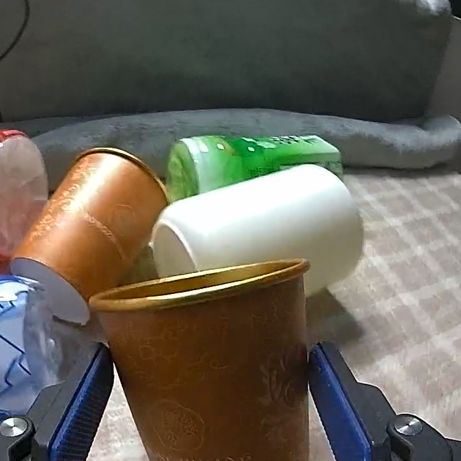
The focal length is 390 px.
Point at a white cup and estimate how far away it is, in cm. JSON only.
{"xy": [291, 213], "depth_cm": 18.4}
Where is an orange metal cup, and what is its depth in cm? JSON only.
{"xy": [96, 222], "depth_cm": 19.0}
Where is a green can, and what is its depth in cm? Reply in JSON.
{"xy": [206, 162], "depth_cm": 23.2}
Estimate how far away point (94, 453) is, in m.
0.149
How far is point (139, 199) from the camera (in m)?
0.211
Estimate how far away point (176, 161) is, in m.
0.255
